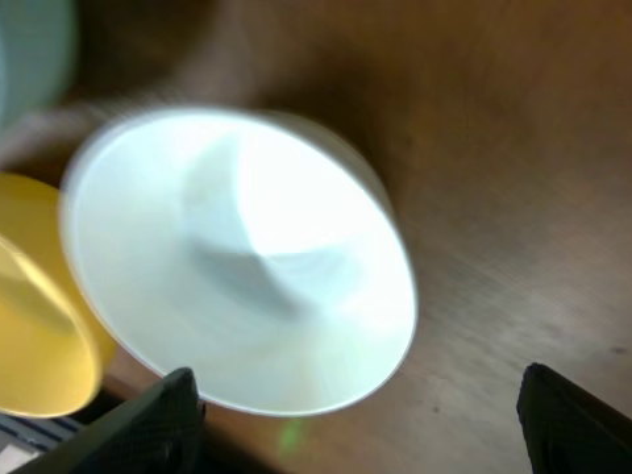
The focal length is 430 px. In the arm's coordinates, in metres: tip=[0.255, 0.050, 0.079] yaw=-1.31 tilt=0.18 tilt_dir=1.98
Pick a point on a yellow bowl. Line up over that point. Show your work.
Yellow bowl: pixel (28, 344)
Going straight down, the gripper lands at: (404, 217)
Offset right in the image: about -0.201 m
Offset up in the image: about -0.088 m
Image right, in the arm's axes = (cos(yaw), sin(yaw)) = (cos(-1.31), sin(-1.31)) = (0.258, -0.966)
Image up, in the arm's axes = (-sin(yaw), cos(yaw)) = (0.966, 0.258)
Move = offset right * image right + offset up * image up = -0.201 * (0.258, -0.966) + (-0.088) * (0.966, 0.258) = (-0.137, 0.171) m
Target = tip + move = (0.255, 0.050) + (-0.137, 0.171) = (0.118, 0.221) m
Length of the move = sqrt((-0.137)^2 + 0.171^2) = 0.219 m
Lined up before the move (within 0.02 m)? 0.219 >= 0.02, so no
